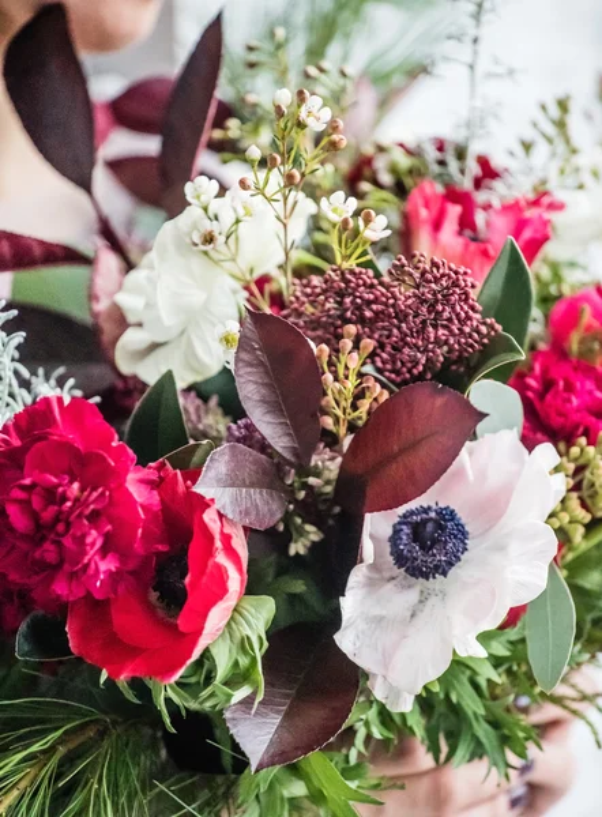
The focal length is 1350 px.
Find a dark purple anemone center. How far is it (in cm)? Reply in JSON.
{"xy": [428, 541], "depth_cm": 36.5}
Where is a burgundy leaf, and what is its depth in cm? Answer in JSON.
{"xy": [189, 116], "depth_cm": 45.3}
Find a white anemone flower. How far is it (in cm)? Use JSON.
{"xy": [450, 567], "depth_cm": 36.3}
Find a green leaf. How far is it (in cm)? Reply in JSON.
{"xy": [550, 631], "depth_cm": 38.0}
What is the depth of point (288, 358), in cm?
35.3
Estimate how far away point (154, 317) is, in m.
0.422
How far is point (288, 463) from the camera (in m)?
0.365
